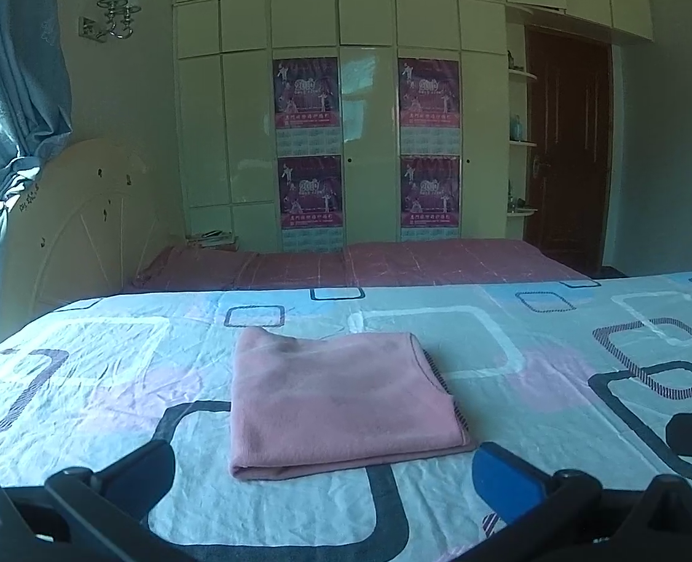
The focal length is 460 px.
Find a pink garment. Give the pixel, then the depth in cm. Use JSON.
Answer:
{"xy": [337, 405], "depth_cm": 47.5}

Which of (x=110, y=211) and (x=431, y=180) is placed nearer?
(x=110, y=211)

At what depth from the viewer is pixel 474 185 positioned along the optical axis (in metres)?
2.879

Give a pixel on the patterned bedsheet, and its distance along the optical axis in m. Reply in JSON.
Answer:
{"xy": [552, 362], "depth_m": 0.627}

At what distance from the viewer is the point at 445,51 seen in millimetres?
2588

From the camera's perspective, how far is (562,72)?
3100 mm

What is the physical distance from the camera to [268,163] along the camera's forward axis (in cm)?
273.3

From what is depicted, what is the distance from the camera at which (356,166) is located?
278.3 cm

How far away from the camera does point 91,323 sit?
2.482 ft

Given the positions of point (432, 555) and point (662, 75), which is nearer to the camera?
point (432, 555)

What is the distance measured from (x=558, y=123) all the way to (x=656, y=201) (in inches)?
38.71

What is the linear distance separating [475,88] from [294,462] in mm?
2824

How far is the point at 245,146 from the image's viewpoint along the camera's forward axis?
8.811 ft

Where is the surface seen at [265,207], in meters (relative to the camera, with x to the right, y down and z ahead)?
(-0.495, -0.466, 2.809)

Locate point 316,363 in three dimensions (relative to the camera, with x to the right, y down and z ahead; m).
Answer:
(-0.037, 0.103, 0.566)

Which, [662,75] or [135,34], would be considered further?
[662,75]

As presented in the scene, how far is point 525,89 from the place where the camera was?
3.075 m

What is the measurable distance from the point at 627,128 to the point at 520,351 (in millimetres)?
3586

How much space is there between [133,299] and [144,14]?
74.72 inches
